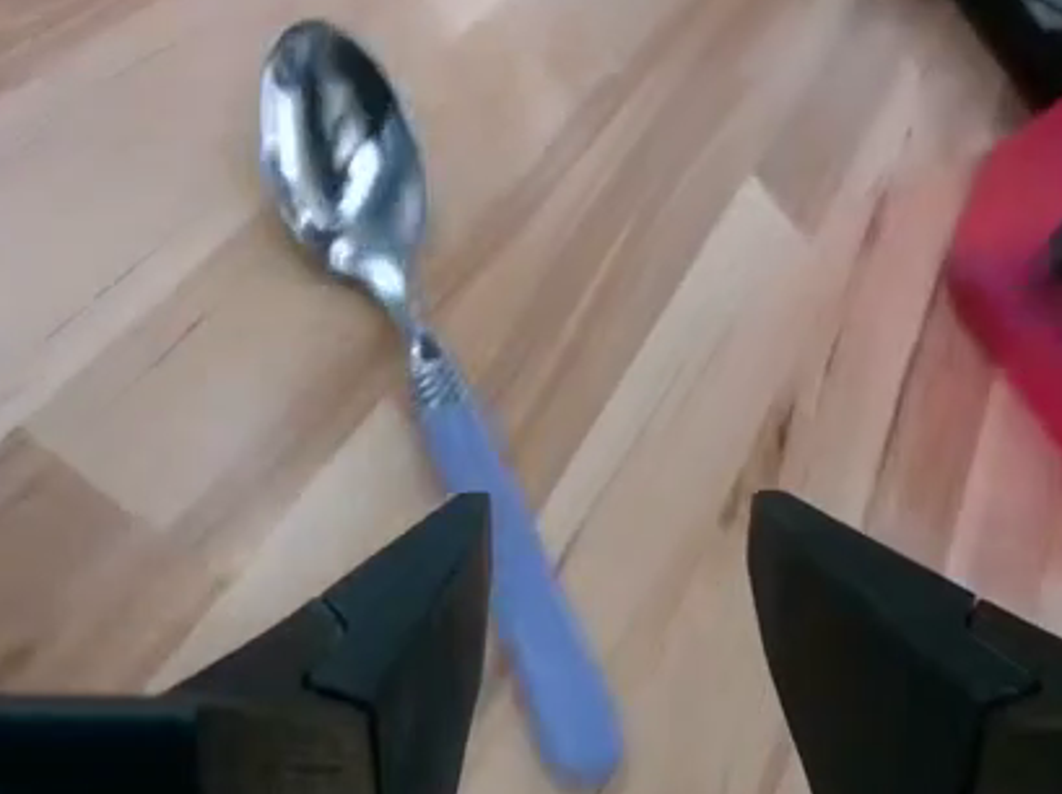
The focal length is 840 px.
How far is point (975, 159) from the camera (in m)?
0.36
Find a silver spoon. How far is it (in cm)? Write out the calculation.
Pixel: (338, 146)
Edges: (293, 25), (555, 772)
Size in the image = √((555 − 293)² + (772 − 25)²) = 792 px
Physical size ≈ 16.3 cm
Depth = focal length × physical size ÷ size in the image = 840 × 16.3 ÷ 792 = 17.3 cm
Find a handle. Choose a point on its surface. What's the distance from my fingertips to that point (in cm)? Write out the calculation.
Where the fingertips would meet: at (633, 533), depth ≈ 11.0 cm
Handle: at (569, 707), depth ≈ 17.9 cm
Forward = object depth − fingertip depth = 17.9 − 11.0 = 6.9 cm
Right of the fingertips ≈ -0.7 cm
Down from the fingertips ≈ 4.9 cm
Straight-line distance = √(forward² + right² + down²) = √(6.9² + (-0.7)² + 4.9²) = 8.5 cm
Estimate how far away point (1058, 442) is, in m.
0.33
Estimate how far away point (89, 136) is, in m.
0.16
